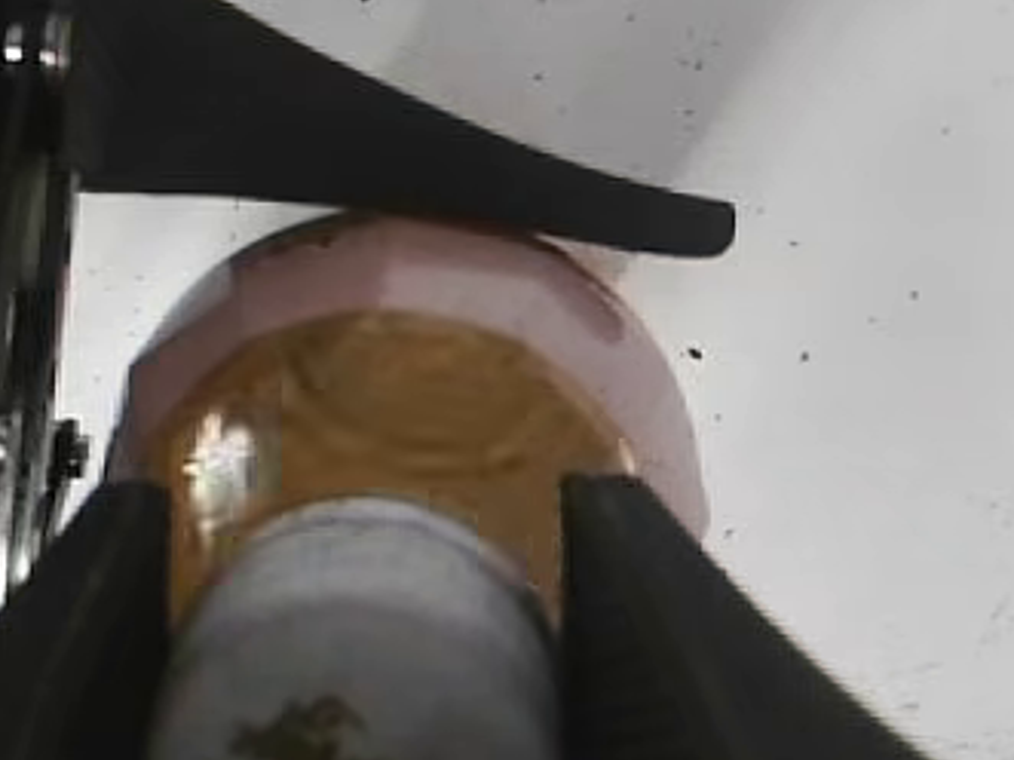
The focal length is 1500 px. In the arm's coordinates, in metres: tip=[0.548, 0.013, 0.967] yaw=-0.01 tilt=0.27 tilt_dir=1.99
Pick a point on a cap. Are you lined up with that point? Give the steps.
Cap: at (353, 743)
Going straight down, the gripper lands at: (373, 600)
Error right in the picture ≈ 0.001 m
Error up in the picture ≈ 0.001 m
Picture right, in the arm's axes = (cos(yaw), sin(yaw)) = (cos(-0.01), sin(-0.01)) = (1.000, -0.010)
Picture up, in the arm's axes = (-sin(yaw), cos(yaw)) = (0.010, 1.000)
Move = error right × picture right + error up × picture up = 0.001 × (1.000, -0.010) + 0.001 × (0.010, 1.000) = (0.001, 0.001) m
New position = tip + move = (0.548, 0.013) + (0.001, 0.001) = (0.549, 0.014) m
Length of the move = √(0.001² + 0.001²) = 0.001 m
Lined up (within 0.02 m)? 0.001 < 0.02, so yes
